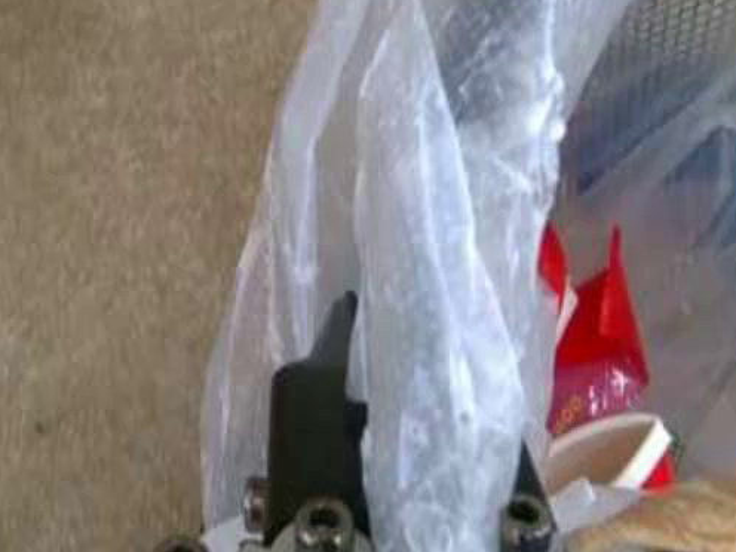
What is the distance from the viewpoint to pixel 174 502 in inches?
15.23

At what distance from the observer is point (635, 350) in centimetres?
24.3

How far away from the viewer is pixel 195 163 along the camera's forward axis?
0.475 m

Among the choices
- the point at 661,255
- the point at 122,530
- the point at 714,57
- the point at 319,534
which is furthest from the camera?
the point at 122,530

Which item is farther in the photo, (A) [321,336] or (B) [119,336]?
(B) [119,336]

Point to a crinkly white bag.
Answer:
(441,263)

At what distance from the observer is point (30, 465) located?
373mm

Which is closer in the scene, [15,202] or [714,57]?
[714,57]

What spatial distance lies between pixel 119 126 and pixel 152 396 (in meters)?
0.146

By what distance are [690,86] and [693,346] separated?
7.6cm

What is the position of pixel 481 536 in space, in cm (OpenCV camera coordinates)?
(1.6, 2.9, 10.6)

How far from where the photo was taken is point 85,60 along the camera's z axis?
48.3 cm

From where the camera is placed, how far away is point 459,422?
0.107 metres

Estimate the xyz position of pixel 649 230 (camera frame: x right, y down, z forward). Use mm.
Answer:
(89, -10, 241)

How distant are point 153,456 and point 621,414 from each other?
0.258 metres

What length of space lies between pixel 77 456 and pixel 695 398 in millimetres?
302

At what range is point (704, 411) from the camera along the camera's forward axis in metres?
0.264

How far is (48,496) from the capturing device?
37.0 cm
